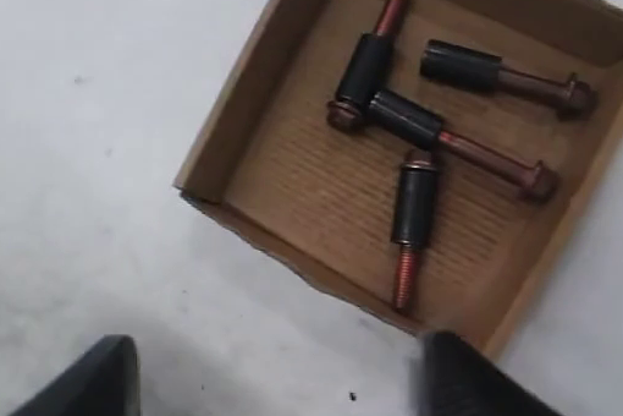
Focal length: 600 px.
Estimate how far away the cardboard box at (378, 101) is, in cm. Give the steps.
Physical size: about 16.0 cm
Opposite edges: (249, 36), (585, 206)
Apparent size = sqrt((585 - 249)^2 + (206 - 36)^2) = 377 px
Depth = focal length * physical size / apparent size = 600 * 16.0 / 377 = 25.5 cm
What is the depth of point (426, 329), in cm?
27.5
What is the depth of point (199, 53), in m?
0.322
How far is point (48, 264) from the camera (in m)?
0.322
